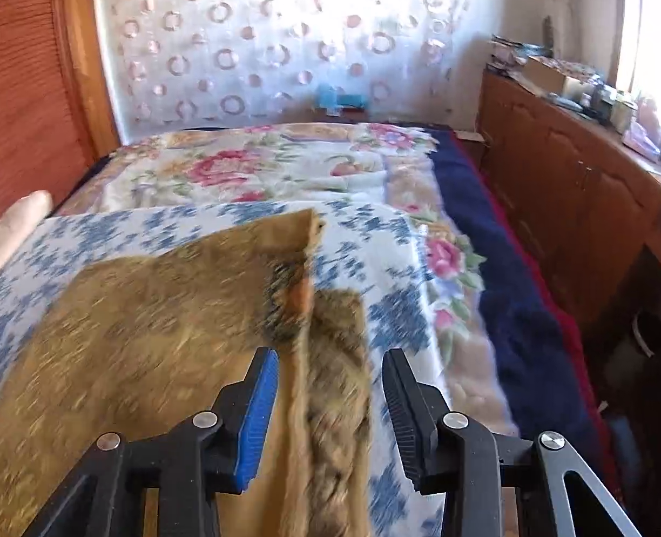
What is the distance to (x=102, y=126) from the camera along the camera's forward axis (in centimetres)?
169.5

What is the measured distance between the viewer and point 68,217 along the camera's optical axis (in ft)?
1.237

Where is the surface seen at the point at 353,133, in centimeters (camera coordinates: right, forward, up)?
(9.2, 124.8, 52.6)

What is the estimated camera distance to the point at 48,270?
11.60 inches

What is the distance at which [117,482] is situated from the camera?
5.1 centimetres

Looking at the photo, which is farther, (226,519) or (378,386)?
(378,386)

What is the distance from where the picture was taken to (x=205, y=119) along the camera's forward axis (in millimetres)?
1910

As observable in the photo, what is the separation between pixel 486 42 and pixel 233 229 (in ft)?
6.725

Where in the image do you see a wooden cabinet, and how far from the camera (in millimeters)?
[602,186], 853 millimeters

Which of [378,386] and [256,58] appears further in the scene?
[256,58]

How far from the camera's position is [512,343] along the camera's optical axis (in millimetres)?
525

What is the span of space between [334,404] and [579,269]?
124.0 cm

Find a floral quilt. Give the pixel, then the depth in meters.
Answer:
(278, 163), 1.072 meters

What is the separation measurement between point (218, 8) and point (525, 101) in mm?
1721

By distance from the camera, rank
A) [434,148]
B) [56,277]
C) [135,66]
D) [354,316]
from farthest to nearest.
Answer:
[135,66], [434,148], [56,277], [354,316]

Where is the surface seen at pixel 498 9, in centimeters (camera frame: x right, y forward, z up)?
(98.6, 136.2, 152.6)

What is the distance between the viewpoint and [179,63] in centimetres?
165.1

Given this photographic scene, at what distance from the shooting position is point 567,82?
1.029 m

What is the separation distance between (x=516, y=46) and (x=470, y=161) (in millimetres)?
931
